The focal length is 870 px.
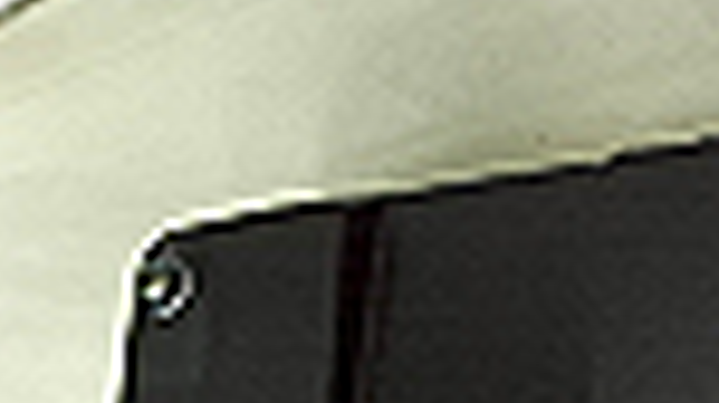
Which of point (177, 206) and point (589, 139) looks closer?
point (589, 139)

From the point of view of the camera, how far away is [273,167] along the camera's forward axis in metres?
1.074

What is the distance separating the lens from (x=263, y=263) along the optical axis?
0.699 m

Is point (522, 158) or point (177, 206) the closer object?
point (522, 158)

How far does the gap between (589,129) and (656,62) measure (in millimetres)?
87

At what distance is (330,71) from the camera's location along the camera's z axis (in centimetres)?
104.9

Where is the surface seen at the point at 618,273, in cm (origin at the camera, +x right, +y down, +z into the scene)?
(15.5, 4.4, 51.8)

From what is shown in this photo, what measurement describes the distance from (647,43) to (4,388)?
40.54 inches

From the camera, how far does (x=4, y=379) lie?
4.278 feet

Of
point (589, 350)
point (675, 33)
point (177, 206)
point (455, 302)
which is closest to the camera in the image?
point (589, 350)

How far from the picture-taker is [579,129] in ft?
2.831

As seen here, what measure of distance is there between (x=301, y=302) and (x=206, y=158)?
519mm

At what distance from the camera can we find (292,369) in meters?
0.651

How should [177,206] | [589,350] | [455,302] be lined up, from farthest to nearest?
[177,206] > [455,302] > [589,350]

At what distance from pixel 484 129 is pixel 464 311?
13.27 inches

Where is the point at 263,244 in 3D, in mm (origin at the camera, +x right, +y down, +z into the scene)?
(-78, 36, 705)

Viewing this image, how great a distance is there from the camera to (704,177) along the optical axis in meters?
0.507

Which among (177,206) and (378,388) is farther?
(177,206)

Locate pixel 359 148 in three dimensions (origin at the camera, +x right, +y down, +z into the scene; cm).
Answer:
(0.0, -6.0, 100.4)

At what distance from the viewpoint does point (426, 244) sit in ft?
2.186

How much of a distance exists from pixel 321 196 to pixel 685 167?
560 mm

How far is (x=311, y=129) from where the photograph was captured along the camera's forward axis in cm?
104.8

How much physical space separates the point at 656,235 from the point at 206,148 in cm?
74.2
